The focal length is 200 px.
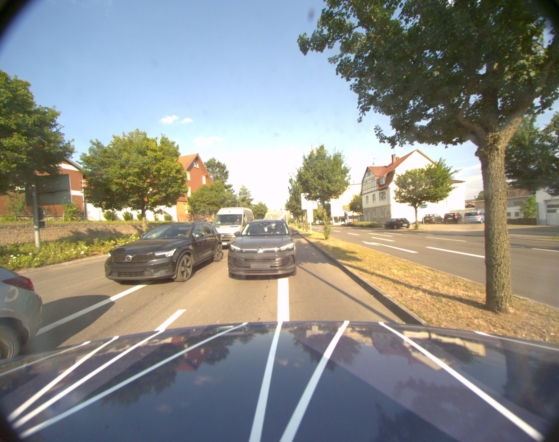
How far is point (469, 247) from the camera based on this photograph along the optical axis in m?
10.1

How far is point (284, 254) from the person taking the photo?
504 centimetres

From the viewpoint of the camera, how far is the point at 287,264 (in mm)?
4755

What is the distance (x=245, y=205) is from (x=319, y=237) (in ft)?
118

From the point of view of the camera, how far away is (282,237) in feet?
22.7

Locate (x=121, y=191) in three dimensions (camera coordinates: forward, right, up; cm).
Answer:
(1332, -1082, 212)

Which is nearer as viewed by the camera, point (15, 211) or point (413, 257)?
point (413, 257)

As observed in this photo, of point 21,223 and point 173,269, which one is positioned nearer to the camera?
point 173,269

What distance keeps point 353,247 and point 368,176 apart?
112 feet

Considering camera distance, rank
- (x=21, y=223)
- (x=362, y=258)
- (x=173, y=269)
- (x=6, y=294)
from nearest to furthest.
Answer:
(x=6, y=294), (x=173, y=269), (x=362, y=258), (x=21, y=223)

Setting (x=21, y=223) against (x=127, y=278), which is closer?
(x=127, y=278)

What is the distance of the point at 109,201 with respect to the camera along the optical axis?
13.4 meters

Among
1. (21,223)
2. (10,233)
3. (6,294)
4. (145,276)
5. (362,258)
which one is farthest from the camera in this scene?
(21,223)

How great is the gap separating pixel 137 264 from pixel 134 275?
10.7 inches

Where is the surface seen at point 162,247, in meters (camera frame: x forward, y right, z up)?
(5.16, -3.12, -0.65)

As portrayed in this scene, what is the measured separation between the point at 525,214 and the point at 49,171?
5701 centimetres

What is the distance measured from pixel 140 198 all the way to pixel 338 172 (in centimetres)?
1453

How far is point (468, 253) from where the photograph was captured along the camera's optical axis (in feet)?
28.3

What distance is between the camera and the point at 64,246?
10.3m

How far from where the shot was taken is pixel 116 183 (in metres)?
12.4

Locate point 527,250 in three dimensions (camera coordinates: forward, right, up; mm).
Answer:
(8735, 10974, -1216)

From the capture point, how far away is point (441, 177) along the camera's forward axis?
19.2 meters

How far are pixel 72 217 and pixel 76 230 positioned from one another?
3033 millimetres
